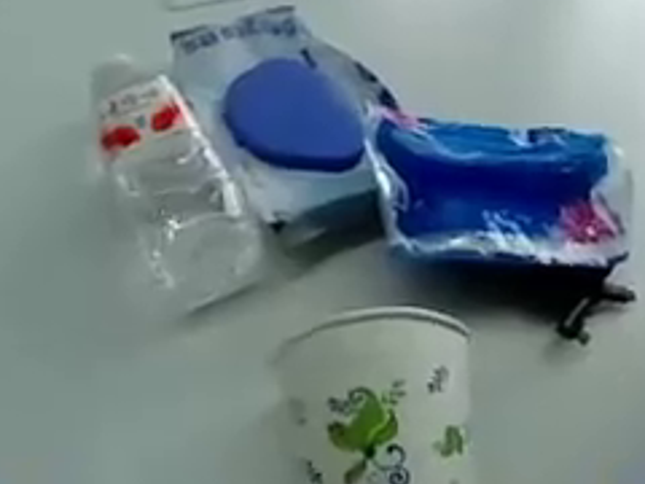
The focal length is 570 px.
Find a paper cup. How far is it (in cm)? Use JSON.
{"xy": [374, 383], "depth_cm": 17.9}
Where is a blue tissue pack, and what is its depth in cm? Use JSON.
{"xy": [477, 194], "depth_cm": 26.6}
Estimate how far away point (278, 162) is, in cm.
31.6
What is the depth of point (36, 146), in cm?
32.8
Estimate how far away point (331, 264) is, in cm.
28.2
